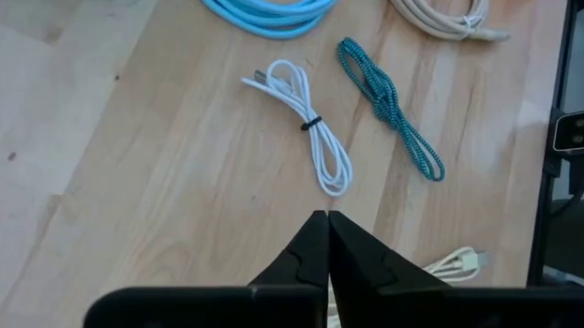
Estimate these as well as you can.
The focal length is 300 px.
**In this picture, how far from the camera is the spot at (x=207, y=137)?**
about 24.1 centimeters

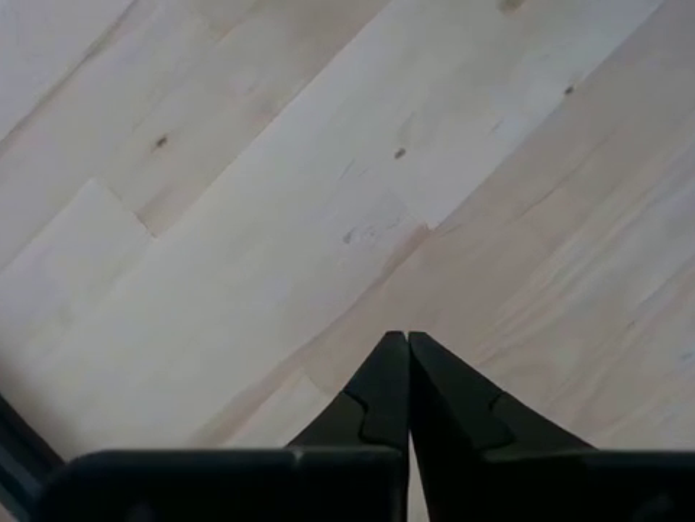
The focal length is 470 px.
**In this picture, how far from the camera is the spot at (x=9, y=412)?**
about 23.8 centimeters

